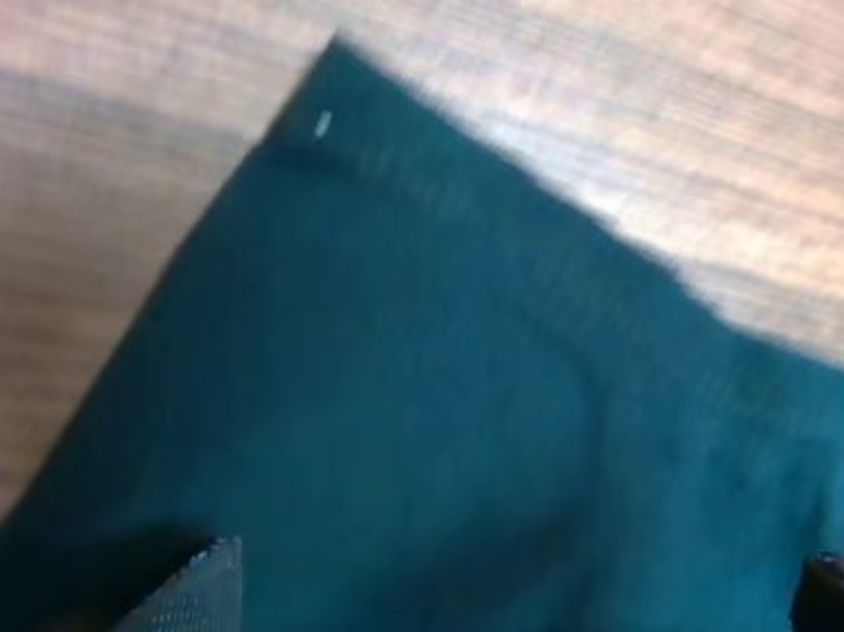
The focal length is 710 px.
the dark garment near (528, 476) distance from viewpoint (centimeters)	13.0
the dark garment horizontal offset from tool tip (centimeters; count left as positive)	-0.2
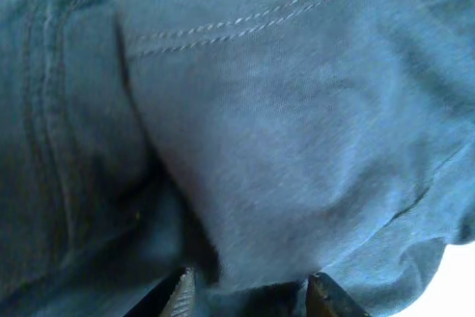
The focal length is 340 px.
the dark garment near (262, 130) distance from viewpoint (centimeters)	9.3
the dark garment horizontal offset from tool tip (centimeters; positive means left)	-0.4
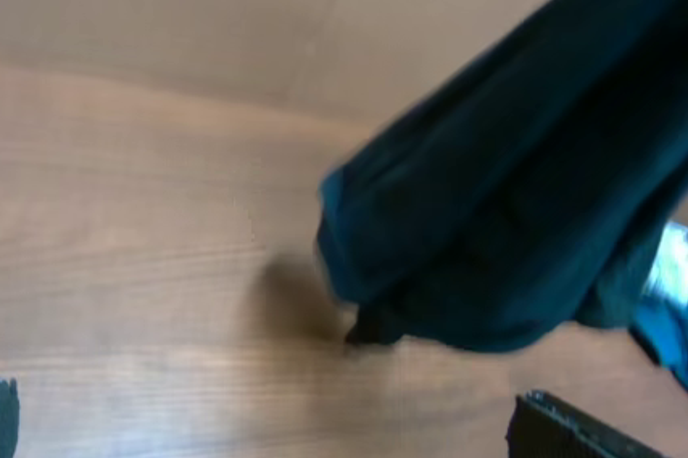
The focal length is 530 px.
the dark garment near (500, 205) distance from viewpoint (centimeters)	28.5
the dark garment near (500, 205) horizontal offset from tool tip (centimeters; positive means left)	-12.7
